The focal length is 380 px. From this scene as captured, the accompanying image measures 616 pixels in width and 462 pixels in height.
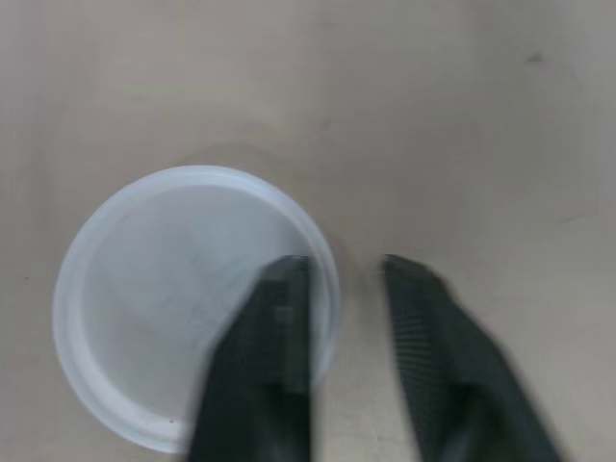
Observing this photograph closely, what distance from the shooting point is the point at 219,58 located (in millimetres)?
104

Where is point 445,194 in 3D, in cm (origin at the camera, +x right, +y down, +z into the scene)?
(3.5, -0.9, 9.8)

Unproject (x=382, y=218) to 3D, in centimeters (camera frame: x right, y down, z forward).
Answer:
(1.9, -0.3, 9.8)

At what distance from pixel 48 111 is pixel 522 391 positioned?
0.438 feet

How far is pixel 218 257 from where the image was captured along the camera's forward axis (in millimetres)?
98

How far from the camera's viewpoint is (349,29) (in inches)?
4.02

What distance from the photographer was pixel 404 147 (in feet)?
0.325

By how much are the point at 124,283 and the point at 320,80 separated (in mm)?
75

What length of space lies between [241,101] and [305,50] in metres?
0.022

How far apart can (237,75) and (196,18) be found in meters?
0.021

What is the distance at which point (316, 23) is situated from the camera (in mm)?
103

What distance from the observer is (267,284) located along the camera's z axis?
0.264 feet

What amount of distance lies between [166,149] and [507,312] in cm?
10.0

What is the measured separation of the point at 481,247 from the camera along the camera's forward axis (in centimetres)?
9.6

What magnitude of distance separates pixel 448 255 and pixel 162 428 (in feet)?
0.274

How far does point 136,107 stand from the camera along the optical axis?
0.105 metres

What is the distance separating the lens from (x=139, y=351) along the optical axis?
96 millimetres

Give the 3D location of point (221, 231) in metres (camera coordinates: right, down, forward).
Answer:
(-0.023, 0.000, 0.097)
